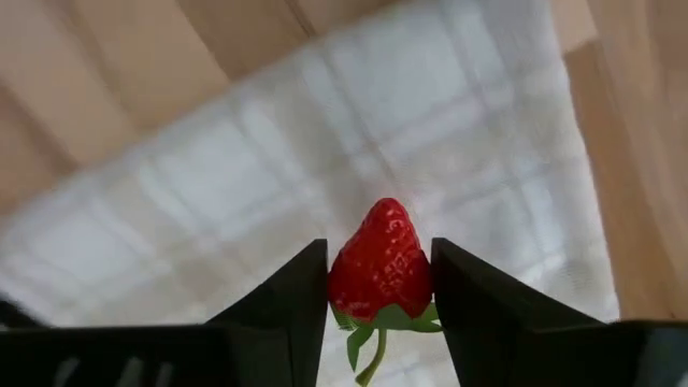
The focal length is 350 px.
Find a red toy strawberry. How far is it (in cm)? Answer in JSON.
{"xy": [383, 263], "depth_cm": 9.3}
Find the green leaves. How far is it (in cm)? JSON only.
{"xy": [370, 321], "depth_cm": 9.4}
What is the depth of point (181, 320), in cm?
16.3
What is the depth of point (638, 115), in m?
0.137
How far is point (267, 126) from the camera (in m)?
0.123
